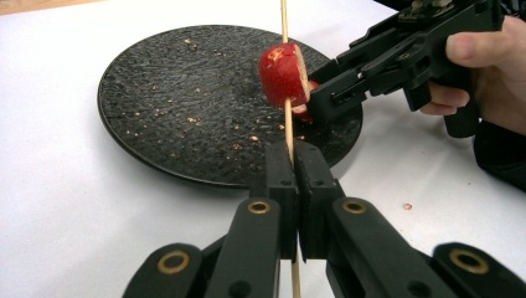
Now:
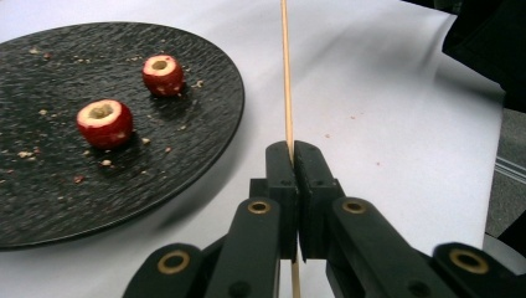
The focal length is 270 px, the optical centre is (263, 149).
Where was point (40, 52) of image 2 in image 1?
[190, 42]
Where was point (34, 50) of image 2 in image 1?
[186, 40]
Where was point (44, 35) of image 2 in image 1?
[193, 29]
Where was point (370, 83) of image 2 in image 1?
hidden
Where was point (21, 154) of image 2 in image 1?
[189, 119]
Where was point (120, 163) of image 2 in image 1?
[264, 141]
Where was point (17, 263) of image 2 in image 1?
[193, 200]
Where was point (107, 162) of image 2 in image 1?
[254, 137]
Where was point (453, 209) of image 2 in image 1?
out of view
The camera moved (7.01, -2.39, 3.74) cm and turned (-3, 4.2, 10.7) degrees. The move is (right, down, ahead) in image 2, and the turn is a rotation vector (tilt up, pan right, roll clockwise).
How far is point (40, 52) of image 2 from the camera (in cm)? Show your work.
In image 1: (190, 42)
Lens distortion: small
Corrected for the turn = (190, 42) rotated by (3, -4.2, -10.7) degrees = (145, 41)
Parallax in x = 145 - 40 = 105 px
Pixels from centre = 145 - 263 = -118 px
Depth = (focal length × move right - pixels from centre × move ahead) / parallax = (270 × 7.01 - (-118) × 3.74) / 105 = (1892.7 - (-441.32)) / 105 = 2334.02 / 105 = 22.2 cm
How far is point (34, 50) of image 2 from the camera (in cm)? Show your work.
In image 1: (186, 40)
Lens distortion: small
Corrected for the turn = (186, 40) rotated by (3, -4.2, -10.7) degrees = (141, 39)
Parallax in x = 141 - 34 = 107 px
Pixels from centre = 141 - 263 = -122 px
Depth = (focal length × move right - pixels from centre × move ahead) / parallax = (270 × 7.01 - (-122) × 3.74) / 107 = (1892.7 - (-456.28)) / 107 = 2348.98 / 107 = 22.0 cm
